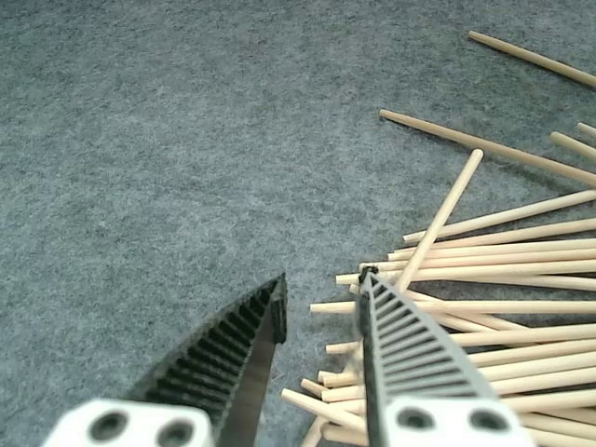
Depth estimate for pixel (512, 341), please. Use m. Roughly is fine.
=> The depth is 0.18 metres.
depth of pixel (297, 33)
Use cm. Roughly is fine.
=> Looks like 30 centimetres.
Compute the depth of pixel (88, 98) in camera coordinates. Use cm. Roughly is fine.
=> Depth: 27 centimetres.
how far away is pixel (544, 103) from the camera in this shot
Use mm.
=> That's 258 millimetres.
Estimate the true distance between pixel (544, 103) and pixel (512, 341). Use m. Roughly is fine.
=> Roughly 0.16 metres.
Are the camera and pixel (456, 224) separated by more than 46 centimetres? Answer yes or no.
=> No
